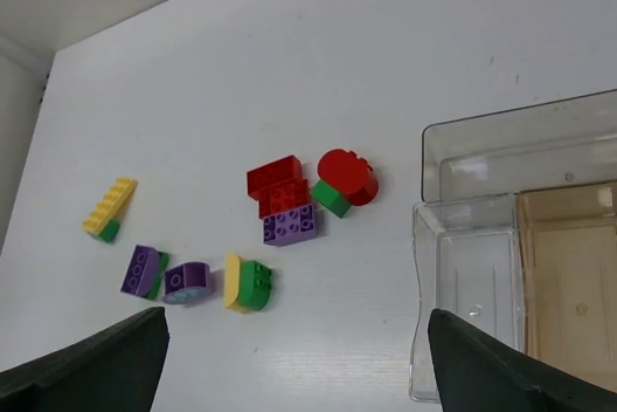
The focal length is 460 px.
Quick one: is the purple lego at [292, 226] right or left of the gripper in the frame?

Left.

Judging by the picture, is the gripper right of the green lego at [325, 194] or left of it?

Left.

